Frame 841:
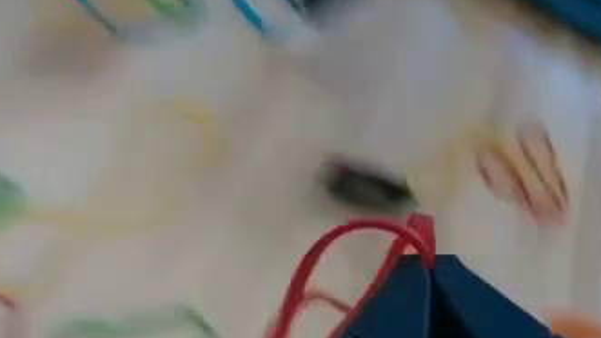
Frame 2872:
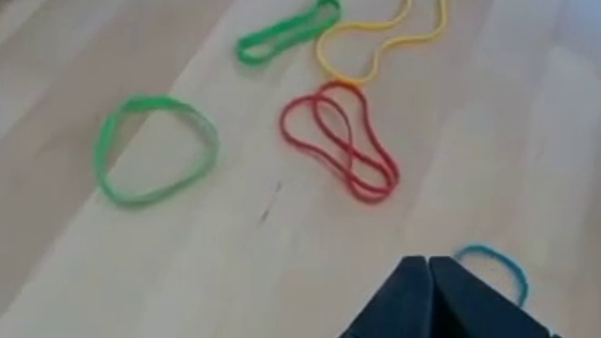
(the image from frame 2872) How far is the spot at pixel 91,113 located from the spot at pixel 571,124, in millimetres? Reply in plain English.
I'd say 274 millimeters.
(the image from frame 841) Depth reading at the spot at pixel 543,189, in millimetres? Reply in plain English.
Close to 413 millimeters.
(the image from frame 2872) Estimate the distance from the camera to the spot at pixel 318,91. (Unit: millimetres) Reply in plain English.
Its depth is about 327 millimeters.
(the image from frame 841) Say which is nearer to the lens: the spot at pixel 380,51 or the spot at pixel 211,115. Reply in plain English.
Going with the spot at pixel 211,115.
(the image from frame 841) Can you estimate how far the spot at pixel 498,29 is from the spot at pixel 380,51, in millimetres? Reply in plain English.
They're about 124 millimeters apart.
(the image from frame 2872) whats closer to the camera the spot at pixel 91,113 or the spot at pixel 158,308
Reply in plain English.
The spot at pixel 158,308, I think.
